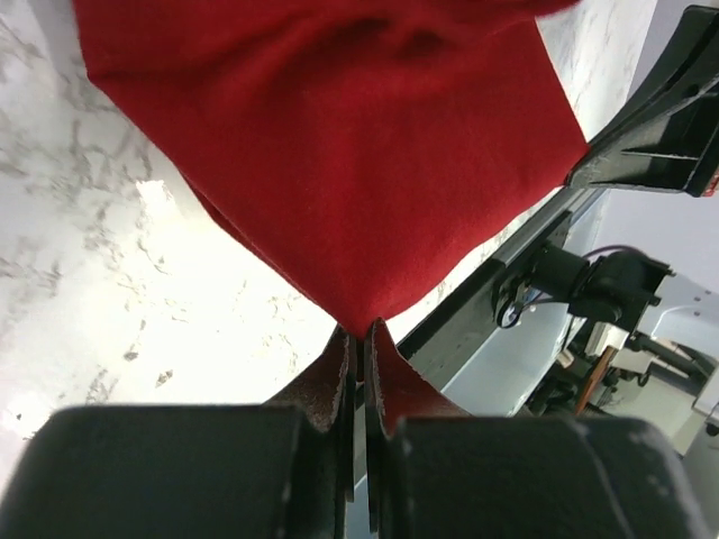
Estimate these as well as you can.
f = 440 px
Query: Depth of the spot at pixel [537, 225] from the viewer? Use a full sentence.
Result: The range from the camera to the spot at pixel [537, 225] is 21.4 in.
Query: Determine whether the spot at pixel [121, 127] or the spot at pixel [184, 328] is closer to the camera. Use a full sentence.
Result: Between the spot at pixel [121, 127] and the spot at pixel [184, 328], the one closer to the camera is the spot at pixel [121, 127].
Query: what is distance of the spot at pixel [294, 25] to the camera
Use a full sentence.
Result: The estimated depth of the spot at pixel [294, 25] from the camera is 6.5 in.
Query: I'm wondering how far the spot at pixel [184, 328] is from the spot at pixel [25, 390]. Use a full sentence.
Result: Measured point to point, the spot at pixel [25, 390] and the spot at pixel [184, 328] are 2.6 in apart.
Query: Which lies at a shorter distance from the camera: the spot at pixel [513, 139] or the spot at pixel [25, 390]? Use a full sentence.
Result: In this photo, of the spot at pixel [513, 139] and the spot at pixel [25, 390], the one closer to the camera is the spot at pixel [25, 390].
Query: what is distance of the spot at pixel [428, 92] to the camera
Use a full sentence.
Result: The spot at pixel [428, 92] sits 8.0 in from the camera.
